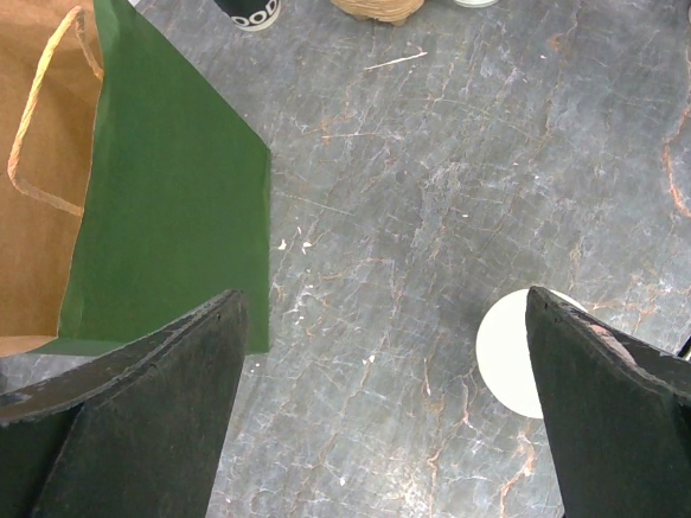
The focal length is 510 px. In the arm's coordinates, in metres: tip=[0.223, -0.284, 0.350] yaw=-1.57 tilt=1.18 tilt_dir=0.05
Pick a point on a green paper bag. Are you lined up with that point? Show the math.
Green paper bag: at (56, 250)
Going straight down, the gripper lands at: (438, 359)
Gap right in the image ~ -0.274 m
Gap up in the image ~ 0.075 m
Image right, in the arm's axes = (cos(yaw), sin(yaw)) = (cos(-1.57), sin(-1.57)) = (0.001, -1.000)
Image up, in the arm's axes = (-sin(yaw), cos(yaw)) = (1.000, 0.001)
Move = gap right * image right + gap up * image up = -0.274 * (0.001, -1.000) + 0.075 * (1.000, 0.001) = (0.075, 0.274) m
New position = tip + move = (0.223, -0.284) + (0.075, 0.274) = (0.298, -0.010) m
Length of the move = sqrt(0.075**2 + 0.274**2) = 0.284 m
Lined up (within 0.02 m)? 0.284 >= 0.02, so no
